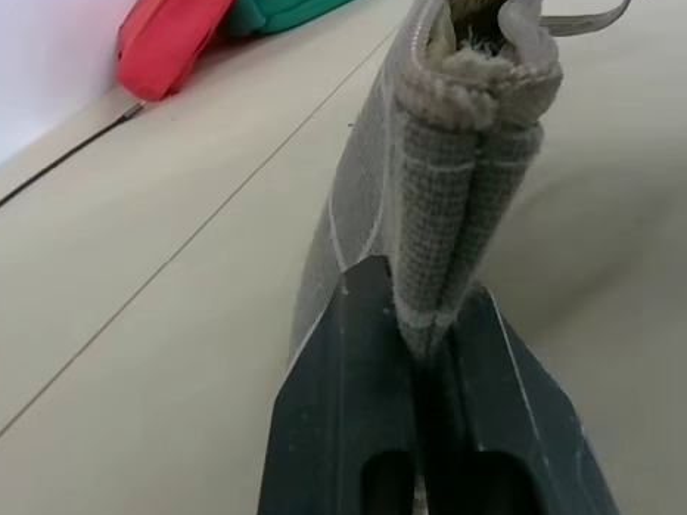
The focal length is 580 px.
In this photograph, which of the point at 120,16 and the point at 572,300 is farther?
the point at 120,16

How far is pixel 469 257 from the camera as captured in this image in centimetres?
6.2

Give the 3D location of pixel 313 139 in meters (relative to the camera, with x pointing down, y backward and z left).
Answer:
(-0.073, -0.358, 0.019)

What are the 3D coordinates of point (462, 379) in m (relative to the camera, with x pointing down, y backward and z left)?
(0.013, -0.063, -0.013)

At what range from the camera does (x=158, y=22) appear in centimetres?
53.5

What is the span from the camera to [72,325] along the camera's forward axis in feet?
0.93

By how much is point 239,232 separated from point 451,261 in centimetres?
24.3

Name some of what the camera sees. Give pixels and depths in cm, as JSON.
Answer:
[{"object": "pouch", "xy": [457, 167], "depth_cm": 5.7}]

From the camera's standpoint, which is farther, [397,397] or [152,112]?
[152,112]

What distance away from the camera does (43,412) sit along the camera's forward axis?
0.23 m

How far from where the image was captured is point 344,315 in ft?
0.23

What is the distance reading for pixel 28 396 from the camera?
0.25 metres

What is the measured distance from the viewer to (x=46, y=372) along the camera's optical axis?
25.8 centimetres

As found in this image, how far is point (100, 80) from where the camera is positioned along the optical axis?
67.8 cm

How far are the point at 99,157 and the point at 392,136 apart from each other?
0.51m

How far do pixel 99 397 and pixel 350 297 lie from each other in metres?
0.19

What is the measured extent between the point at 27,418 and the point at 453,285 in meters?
0.23

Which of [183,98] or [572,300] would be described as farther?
[183,98]
